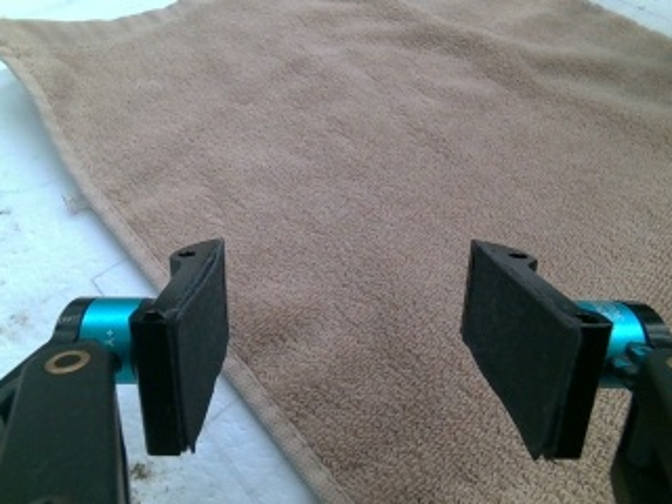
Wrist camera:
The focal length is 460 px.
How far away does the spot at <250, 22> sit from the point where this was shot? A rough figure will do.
28 cm
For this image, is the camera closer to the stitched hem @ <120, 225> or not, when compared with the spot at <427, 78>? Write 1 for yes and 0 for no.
1
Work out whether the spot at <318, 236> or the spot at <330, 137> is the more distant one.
the spot at <330, 137>
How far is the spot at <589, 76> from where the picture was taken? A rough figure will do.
28 cm
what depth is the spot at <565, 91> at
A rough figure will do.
27 cm
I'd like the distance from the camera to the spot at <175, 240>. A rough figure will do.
18 cm
